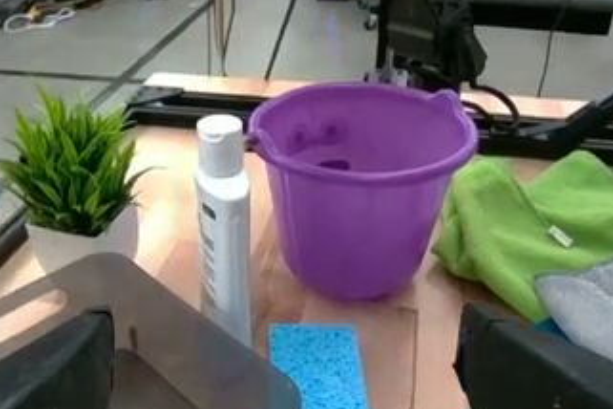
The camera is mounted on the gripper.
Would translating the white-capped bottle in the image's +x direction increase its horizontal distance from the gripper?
nope
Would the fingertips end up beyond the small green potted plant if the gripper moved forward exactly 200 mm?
nope
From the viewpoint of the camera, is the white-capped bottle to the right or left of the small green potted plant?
right
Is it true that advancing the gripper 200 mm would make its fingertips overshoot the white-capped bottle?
nope
